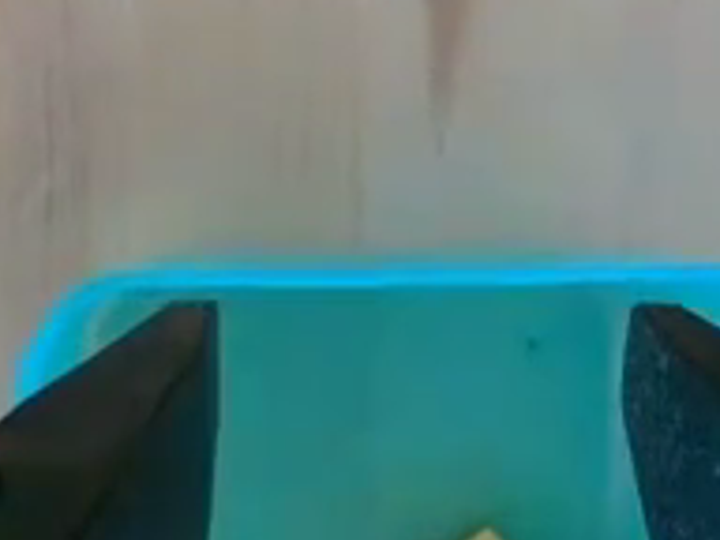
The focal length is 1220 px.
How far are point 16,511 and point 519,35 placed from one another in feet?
0.648

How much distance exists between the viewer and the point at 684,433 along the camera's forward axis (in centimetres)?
9.5

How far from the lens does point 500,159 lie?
0.825 ft

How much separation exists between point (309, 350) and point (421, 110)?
54mm

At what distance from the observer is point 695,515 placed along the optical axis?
0.094m

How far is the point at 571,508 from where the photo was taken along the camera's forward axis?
0.870ft

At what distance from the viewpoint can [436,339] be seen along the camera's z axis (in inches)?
9.99

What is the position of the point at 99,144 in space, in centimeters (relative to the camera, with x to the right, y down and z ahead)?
(-5.1, -2.5, 23.5)

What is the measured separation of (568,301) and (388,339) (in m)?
0.039

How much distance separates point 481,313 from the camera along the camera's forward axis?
0.255 m

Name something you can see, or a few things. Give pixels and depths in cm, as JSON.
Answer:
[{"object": "tray floor", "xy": [399, 388], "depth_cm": 25.4}]

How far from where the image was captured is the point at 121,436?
0.078 meters

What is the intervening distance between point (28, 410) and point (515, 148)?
181 millimetres

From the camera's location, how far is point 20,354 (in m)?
0.237

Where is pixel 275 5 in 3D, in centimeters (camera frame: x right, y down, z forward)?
(-1.7, -5.3, 23.7)

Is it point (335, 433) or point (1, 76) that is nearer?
point (1, 76)
